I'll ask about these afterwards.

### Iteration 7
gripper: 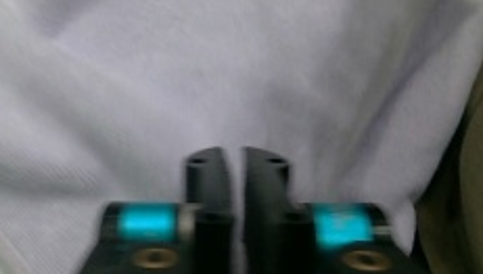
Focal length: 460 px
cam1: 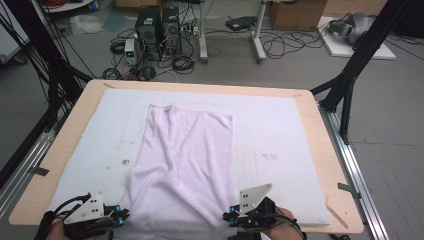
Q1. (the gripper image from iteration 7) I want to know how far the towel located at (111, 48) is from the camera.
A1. 15.6 centimetres


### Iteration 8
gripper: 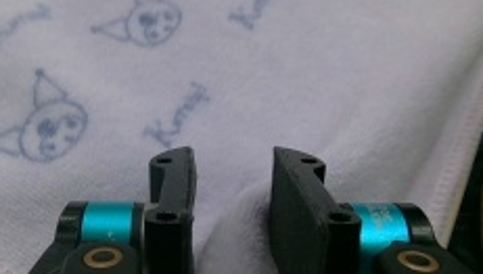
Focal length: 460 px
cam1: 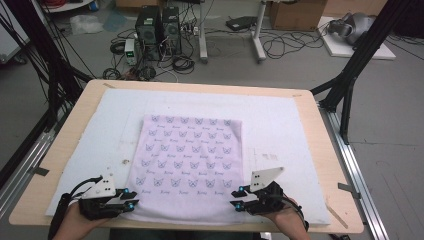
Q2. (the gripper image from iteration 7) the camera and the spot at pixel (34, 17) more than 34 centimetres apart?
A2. No

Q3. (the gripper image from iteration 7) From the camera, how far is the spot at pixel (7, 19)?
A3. 14.9 centimetres

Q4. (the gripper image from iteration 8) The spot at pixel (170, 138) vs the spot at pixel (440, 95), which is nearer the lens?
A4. The spot at pixel (170, 138)

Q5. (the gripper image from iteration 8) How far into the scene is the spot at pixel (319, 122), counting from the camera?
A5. 13.5 centimetres

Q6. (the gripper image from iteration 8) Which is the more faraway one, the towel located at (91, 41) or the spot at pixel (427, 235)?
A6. The towel located at (91, 41)

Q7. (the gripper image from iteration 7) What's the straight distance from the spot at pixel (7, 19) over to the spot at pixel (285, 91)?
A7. 9.8 centimetres

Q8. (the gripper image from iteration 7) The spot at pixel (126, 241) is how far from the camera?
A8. 7.7 centimetres

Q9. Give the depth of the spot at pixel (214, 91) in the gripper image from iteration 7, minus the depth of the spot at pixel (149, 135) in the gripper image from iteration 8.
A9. 2.5 centimetres

